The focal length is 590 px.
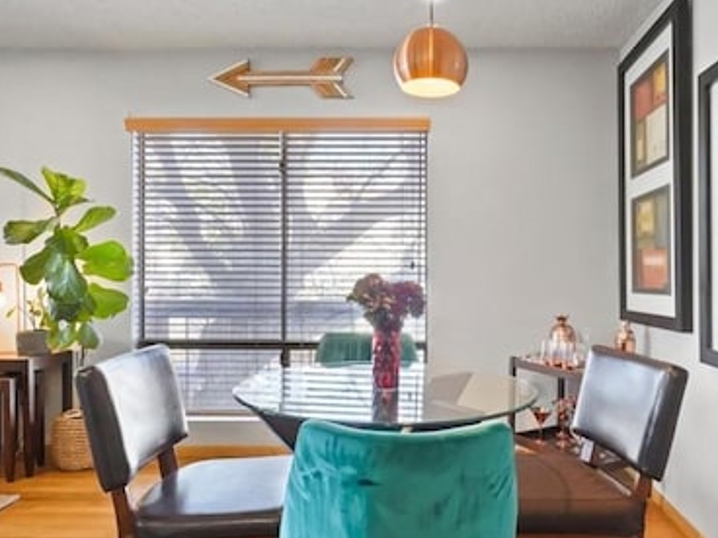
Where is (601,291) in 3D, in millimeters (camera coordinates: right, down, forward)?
(1487, 137, 3465)

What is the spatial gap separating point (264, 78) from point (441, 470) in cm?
311

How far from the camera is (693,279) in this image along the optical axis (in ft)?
7.90

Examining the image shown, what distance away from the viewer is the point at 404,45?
2.03 m

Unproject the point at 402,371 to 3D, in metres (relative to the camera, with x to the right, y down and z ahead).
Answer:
(0.18, 0.41, 2.33)

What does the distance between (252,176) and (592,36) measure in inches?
85.1

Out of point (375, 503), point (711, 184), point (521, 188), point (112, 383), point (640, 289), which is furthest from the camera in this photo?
point (521, 188)

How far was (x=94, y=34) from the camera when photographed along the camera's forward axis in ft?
11.8

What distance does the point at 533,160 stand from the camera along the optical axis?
11.6ft

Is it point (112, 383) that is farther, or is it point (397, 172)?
point (397, 172)

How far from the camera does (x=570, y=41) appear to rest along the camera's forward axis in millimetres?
3380

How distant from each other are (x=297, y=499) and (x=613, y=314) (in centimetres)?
282

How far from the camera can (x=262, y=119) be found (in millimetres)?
3749

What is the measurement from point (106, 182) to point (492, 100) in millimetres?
2420

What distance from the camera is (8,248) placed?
399 cm

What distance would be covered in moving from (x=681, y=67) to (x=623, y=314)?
138 centimetres

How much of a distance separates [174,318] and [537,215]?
2.32m

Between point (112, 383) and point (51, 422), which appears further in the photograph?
point (51, 422)

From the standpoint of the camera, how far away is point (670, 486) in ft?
8.90

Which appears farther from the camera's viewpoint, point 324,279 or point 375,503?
point 324,279

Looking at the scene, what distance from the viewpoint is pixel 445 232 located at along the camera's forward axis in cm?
360

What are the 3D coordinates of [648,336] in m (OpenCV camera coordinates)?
(1.54, 0.36, 2.97)

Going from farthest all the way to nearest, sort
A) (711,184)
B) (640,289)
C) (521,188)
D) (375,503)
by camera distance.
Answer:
(521,188)
(640,289)
(711,184)
(375,503)
